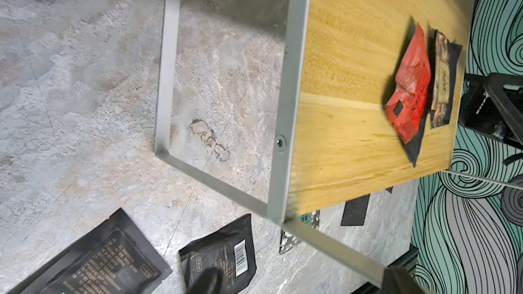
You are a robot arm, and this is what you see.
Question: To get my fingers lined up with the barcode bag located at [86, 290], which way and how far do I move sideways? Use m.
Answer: The left/right gap between the gripper fingers and the barcode bag located at [86, 290] measures 0.167 m left.

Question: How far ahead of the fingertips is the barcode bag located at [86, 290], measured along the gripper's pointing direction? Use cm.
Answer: The barcode bag located at [86, 290] lies ahead of the gripper tips, along the gripper axis, by 8.0 cm.

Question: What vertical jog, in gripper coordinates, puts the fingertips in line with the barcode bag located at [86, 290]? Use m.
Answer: The TCP, moving up or down in the tool frame to center on the barcode bag located at [86, 290], needs to go 0.122 m down.

